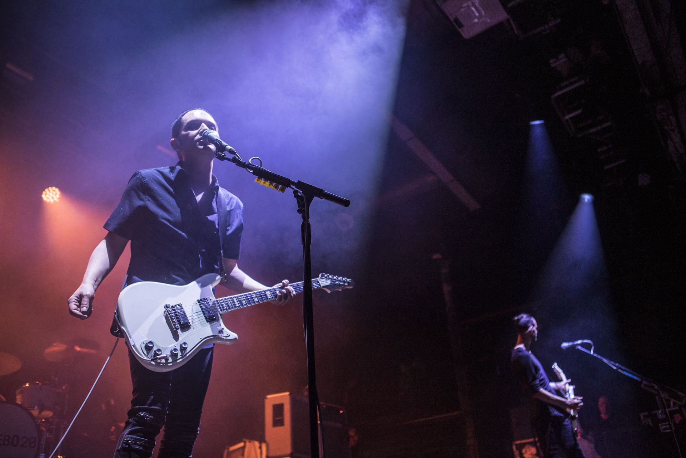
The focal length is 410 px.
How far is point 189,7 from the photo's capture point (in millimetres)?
4328

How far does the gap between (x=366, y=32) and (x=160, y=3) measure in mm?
2233

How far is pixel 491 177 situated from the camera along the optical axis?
6617 millimetres

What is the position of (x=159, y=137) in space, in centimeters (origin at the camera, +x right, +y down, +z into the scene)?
(-261, -130, 579)

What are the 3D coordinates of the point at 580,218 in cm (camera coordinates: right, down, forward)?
(432, -20, 738)

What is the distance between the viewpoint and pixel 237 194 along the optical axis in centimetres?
629

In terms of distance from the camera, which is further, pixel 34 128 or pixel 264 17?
pixel 34 128

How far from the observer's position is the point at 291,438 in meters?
4.39

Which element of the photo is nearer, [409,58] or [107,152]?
[409,58]

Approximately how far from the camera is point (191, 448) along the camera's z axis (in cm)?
191

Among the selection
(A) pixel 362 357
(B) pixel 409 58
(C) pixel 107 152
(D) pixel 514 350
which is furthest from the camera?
(A) pixel 362 357

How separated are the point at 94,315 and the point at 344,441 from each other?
4.37m

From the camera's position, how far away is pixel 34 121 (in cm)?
546

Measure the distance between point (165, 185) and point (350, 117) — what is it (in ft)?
11.9

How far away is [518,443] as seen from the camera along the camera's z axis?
616 cm

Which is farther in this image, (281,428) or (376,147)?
(376,147)

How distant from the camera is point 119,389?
599 cm

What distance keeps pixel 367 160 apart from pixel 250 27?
256cm

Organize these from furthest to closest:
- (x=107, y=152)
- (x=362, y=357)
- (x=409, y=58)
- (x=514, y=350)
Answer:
(x=362, y=357) → (x=107, y=152) → (x=409, y=58) → (x=514, y=350)

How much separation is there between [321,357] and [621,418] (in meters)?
4.70

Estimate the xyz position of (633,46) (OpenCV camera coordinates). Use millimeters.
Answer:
(3378, -2120, 4723)

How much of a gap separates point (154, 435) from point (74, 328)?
5.72 metres

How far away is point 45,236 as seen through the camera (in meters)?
6.22
